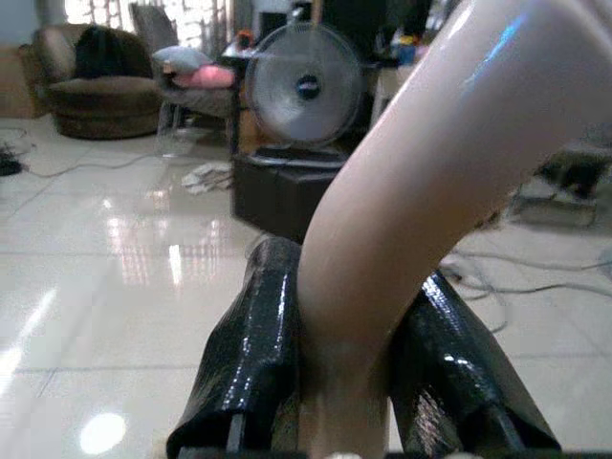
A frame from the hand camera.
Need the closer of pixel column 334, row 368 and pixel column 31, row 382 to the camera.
pixel column 334, row 368
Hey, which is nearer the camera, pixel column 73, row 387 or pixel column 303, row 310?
pixel column 303, row 310
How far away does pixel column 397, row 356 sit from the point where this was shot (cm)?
7
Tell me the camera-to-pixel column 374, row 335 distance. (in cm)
7
